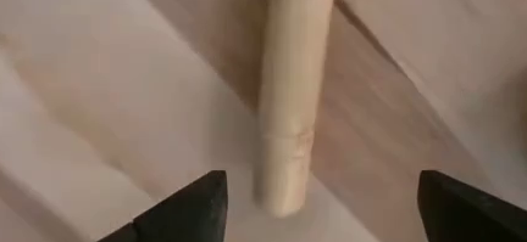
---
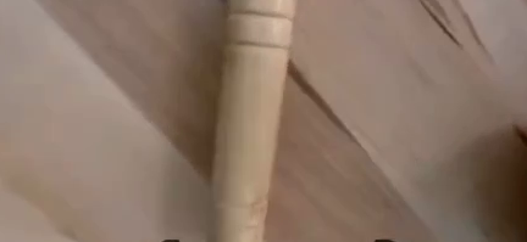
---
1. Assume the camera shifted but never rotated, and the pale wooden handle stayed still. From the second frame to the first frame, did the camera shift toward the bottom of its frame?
yes
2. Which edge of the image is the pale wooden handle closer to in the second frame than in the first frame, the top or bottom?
bottom
